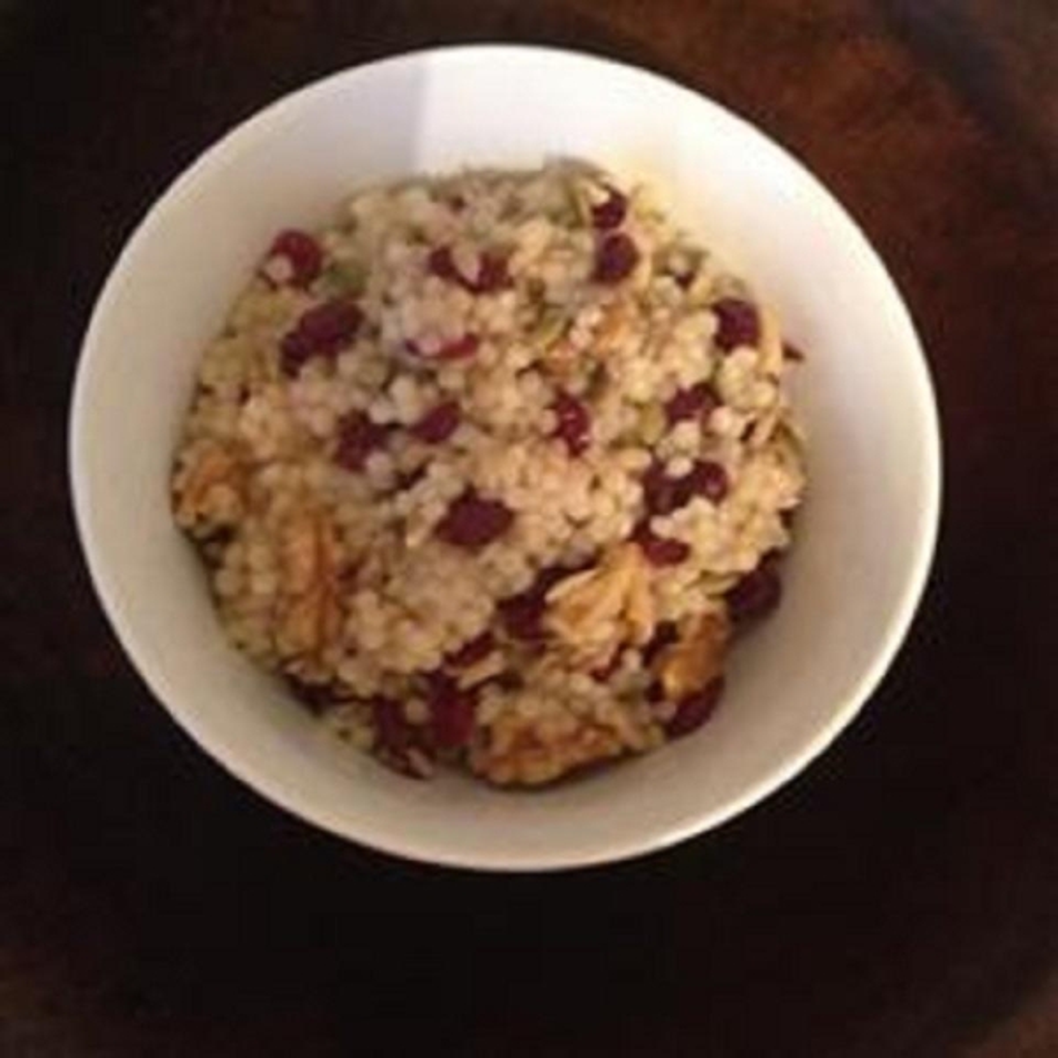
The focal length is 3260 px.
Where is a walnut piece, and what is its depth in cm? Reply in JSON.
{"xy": [543, 750], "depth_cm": 53.8}
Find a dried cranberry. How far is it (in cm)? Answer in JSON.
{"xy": [320, 334], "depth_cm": 54.0}
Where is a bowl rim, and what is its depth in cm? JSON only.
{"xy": [385, 833], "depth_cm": 51.6}
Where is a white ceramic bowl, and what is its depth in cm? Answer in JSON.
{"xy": [515, 131], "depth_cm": 56.4}
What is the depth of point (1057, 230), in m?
0.577
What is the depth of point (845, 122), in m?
0.579
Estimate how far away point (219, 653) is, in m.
0.540
